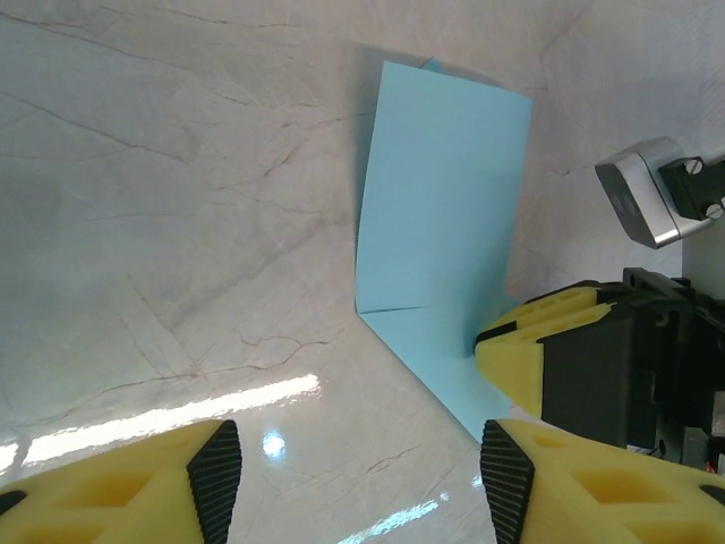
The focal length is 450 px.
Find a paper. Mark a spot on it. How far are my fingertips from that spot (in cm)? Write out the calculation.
Where the fingertips would meet: pixel (359, 441), depth ≈ 9.3 cm
Paper: pixel (449, 135), depth ≈ 20.4 cm
Forward = object depth − fingertip depth = 20.4 − 9.3 = 11.1 cm
Right of the fingertips ≈ 4.2 cm
Down from the fingertips ≈ -9.8 cm
Total distance = √(forward² + right² + down²) = √(11.1² + 4.2² + (-9.8)²) = 15.4 cm
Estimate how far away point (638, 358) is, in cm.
17.7
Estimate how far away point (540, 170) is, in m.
0.256
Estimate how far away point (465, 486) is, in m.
0.244
